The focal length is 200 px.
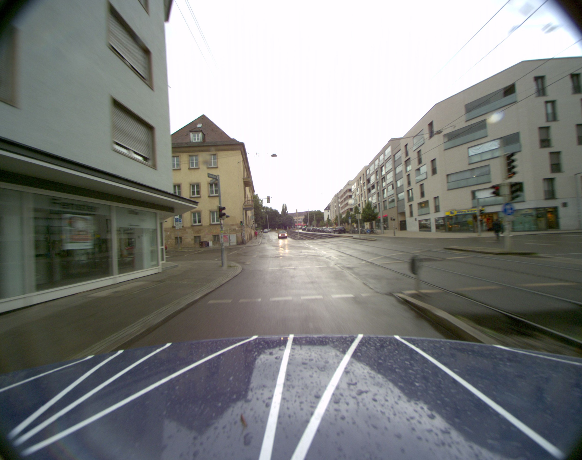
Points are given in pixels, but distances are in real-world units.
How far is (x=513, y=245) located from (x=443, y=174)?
2276 centimetres

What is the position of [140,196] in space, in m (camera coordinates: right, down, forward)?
(-4.56, -1.08, 6.15)

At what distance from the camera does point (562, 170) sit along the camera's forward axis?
22300 mm

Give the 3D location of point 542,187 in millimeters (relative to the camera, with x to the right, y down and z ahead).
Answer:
(27451, -4909, 22450)

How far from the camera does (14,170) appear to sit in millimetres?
3579

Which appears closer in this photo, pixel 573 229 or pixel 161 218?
pixel 161 218

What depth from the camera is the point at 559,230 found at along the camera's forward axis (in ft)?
61.1

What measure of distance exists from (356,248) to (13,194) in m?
14.1

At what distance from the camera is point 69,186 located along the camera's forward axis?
4.67m

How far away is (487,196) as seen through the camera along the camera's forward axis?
25638 millimetres

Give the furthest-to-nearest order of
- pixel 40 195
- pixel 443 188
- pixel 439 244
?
pixel 443 188, pixel 439 244, pixel 40 195

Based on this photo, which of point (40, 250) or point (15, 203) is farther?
point (40, 250)

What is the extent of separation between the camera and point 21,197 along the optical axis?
4099 mm

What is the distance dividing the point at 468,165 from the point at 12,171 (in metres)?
37.4

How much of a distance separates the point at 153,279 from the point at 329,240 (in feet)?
58.4

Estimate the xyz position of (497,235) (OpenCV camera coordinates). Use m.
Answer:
(17.56, 0.27, 17.53)

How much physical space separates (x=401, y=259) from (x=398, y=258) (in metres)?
0.14

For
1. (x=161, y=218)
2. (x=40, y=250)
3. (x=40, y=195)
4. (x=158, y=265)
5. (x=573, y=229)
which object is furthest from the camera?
(x=573, y=229)

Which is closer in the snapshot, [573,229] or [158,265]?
[158,265]

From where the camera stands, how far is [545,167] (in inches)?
885

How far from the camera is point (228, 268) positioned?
9.27 m

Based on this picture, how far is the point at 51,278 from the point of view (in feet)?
18.0

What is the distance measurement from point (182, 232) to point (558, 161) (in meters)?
44.8
